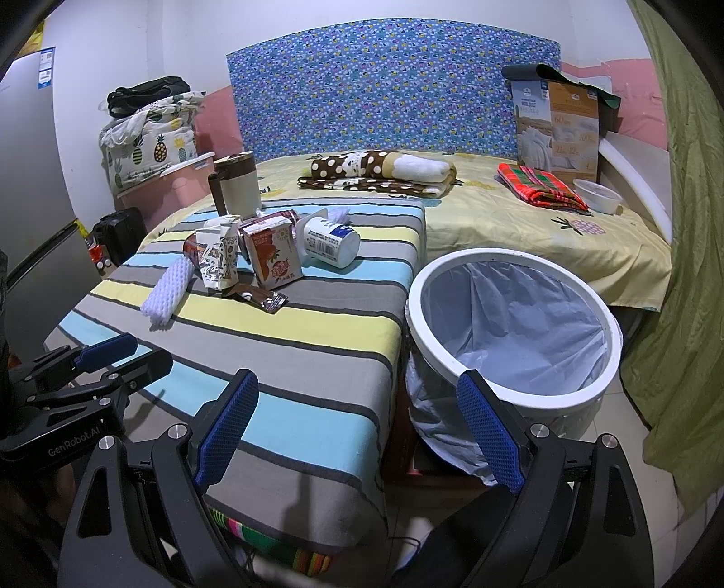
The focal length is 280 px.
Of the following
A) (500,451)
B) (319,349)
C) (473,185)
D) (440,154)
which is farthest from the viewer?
(440,154)

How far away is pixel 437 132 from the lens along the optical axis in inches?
49.47

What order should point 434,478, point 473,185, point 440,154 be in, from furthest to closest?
point 440,154 > point 473,185 > point 434,478

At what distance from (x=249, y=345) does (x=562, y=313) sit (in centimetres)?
37.1

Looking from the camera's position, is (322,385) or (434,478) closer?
(322,385)

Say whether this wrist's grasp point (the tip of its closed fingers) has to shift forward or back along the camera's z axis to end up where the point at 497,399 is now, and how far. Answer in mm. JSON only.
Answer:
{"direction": "back", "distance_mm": 45}

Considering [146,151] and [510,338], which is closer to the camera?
[510,338]

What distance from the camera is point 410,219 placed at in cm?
44.1

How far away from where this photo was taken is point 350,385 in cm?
20.4

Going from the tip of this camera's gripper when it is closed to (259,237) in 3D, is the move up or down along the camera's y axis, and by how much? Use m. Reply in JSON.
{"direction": "up", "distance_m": 0.103}

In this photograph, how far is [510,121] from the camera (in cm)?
109.8

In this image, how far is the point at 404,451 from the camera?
385 mm

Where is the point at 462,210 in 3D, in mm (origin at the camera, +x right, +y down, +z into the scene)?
(285, -238, 666)

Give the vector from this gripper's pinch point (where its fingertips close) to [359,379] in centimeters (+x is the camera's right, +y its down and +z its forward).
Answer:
(0.3, 2.4, 7.9)

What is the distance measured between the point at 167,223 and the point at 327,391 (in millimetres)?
959

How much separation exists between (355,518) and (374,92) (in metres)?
1.633

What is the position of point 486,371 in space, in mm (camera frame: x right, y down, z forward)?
(194, 103, 364)

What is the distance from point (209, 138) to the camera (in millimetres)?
1448

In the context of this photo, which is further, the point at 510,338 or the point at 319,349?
the point at 510,338

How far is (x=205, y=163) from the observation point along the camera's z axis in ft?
3.852

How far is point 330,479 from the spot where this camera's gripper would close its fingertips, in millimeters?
78

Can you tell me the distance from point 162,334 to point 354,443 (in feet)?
0.810

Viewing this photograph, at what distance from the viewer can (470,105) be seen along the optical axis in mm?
1108

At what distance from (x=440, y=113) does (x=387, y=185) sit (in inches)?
32.15

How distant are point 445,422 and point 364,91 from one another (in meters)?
1.563

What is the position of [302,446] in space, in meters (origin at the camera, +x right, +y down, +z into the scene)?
(-0.034, 0.097, 0.166)

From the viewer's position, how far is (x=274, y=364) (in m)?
0.225
